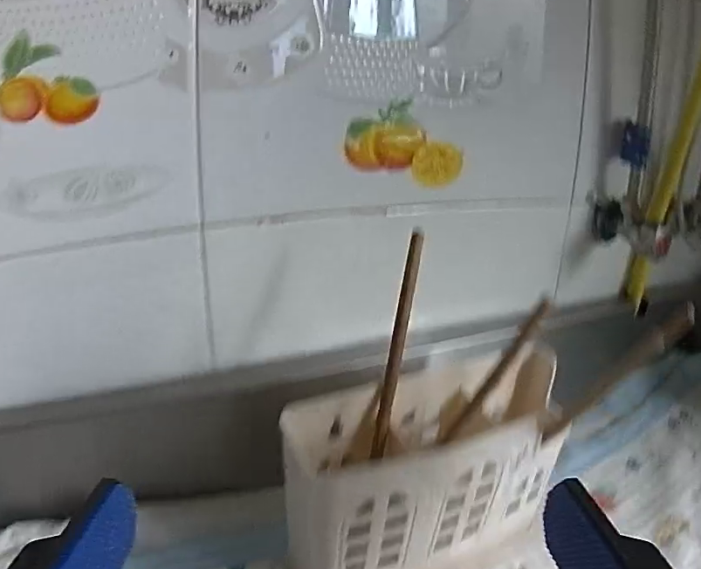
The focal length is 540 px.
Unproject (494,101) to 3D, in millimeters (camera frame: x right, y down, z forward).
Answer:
(113, -145, 397)

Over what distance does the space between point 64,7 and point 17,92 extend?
5.7cm

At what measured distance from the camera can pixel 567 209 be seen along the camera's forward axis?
47.2 centimetres

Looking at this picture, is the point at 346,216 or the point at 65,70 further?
the point at 346,216

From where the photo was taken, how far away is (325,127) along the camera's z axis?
351 mm

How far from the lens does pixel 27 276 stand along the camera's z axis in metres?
0.300

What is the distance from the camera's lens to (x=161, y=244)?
1.095ft

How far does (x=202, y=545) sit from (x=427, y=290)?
0.878 ft

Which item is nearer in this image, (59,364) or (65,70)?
(65,70)

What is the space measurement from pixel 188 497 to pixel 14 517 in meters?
0.142

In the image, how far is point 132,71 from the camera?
286mm

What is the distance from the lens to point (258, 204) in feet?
1.156

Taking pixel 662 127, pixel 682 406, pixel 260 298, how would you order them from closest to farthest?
pixel 260 298 < pixel 662 127 < pixel 682 406

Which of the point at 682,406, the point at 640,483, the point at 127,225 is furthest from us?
the point at 682,406

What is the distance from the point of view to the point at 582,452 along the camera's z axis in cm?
46.9

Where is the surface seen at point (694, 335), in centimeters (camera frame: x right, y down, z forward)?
(47.6, 6.0, 63.3)

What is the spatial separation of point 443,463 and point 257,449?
0.173 m

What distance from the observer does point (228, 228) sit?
1.148 feet

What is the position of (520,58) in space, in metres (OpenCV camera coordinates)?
(0.137, -0.184, 0.393)

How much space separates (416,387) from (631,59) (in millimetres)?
384

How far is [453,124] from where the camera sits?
0.391 metres

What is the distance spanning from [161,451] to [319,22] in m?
0.316

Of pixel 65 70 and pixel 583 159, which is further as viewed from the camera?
pixel 583 159
